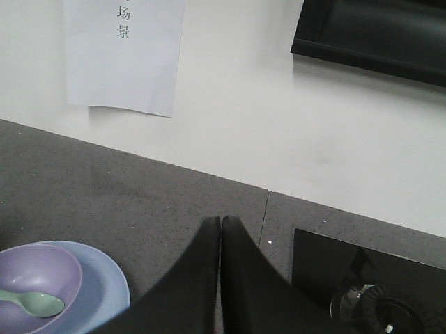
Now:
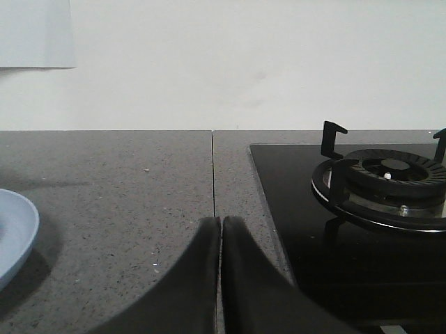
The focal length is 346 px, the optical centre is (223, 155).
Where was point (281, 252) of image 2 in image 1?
out of view
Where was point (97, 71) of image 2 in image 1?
[186, 123]
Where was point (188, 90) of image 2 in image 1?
[257, 156]
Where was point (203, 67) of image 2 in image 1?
[275, 142]
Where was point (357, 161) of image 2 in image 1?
[370, 302]
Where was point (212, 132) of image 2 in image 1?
[269, 193]
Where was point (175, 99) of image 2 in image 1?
[245, 159]
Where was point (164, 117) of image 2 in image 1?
[232, 170]
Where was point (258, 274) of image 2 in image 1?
on the gripper
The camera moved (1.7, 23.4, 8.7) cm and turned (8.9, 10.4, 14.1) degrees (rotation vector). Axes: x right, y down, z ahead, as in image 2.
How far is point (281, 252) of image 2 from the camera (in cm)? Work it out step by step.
Match in image 1: out of view, so can't triangulate
Depth: about 31.7 cm
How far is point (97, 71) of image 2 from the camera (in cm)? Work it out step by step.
Match in image 1: (186, 123)
Lens distortion: small
With the camera's turn undone = (186, 123) rotated by (-8.9, -10.4, -14.1) degrees = (121, 195)
Parallax in y = 195 - 71 = 124 px
Pixels from centre = 195 - 155 = 40 px
Depth = (focal length * move down - pixels from centre * move ahead) / parallax = (346 * 23.4 - 40 * 8.7) / 124 = (8096.4 - 348) / 124 = 7748.4 / 124 = 62.5 cm
